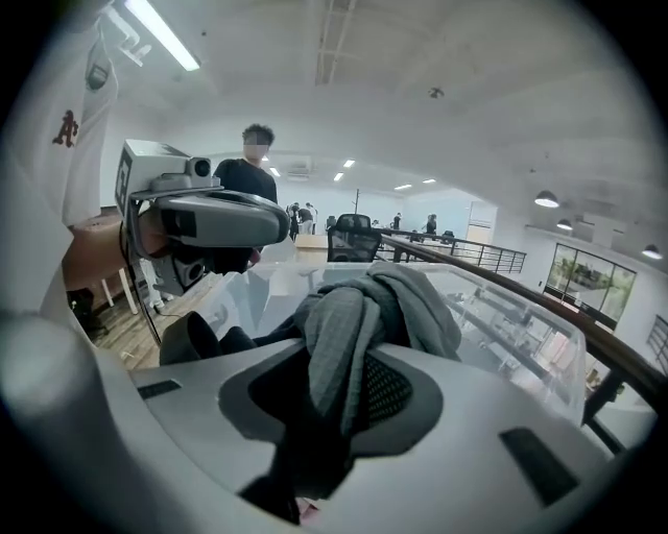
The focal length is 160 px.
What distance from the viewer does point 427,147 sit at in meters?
2.30

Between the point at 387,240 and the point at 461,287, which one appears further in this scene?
the point at 387,240

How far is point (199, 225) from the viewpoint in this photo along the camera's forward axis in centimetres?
8.0

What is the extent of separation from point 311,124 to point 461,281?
2.89 metres

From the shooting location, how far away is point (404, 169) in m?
2.52

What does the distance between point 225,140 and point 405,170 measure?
124.00 inches

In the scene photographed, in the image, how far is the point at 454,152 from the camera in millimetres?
2315

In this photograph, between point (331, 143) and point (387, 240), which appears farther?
point (331, 143)

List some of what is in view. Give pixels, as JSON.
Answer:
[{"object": "grey garment", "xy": [367, 312]}, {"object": "person", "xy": [252, 172]}]

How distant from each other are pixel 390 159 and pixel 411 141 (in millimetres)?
539

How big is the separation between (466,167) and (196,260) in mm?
4292

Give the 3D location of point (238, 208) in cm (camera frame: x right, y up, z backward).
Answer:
(-6.1, 3.5, -8.7)

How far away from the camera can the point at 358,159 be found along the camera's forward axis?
7.800ft

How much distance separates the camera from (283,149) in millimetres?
2169

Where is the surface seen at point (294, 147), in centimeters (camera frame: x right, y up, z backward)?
(-64.4, 188.1, -218.1)

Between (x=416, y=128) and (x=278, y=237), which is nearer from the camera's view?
(x=278, y=237)

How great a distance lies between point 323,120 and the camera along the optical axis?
2.00 meters

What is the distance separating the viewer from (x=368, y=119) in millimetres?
2041
